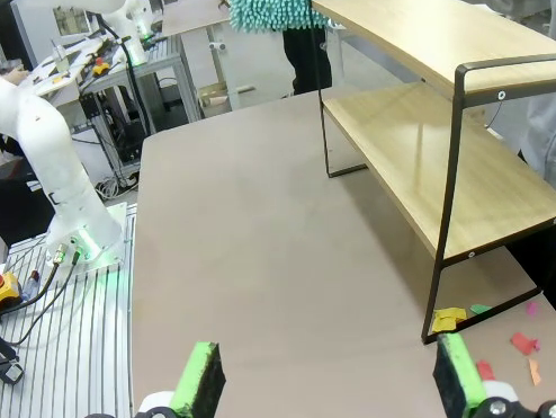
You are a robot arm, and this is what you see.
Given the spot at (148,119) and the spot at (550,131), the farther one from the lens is the spot at (148,119).
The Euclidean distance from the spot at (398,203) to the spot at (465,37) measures twenty-one centimetres.
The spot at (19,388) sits sixty-seven centimetres from the camera.
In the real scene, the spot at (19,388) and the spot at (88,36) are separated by three hundred twelve centimetres, point to point.
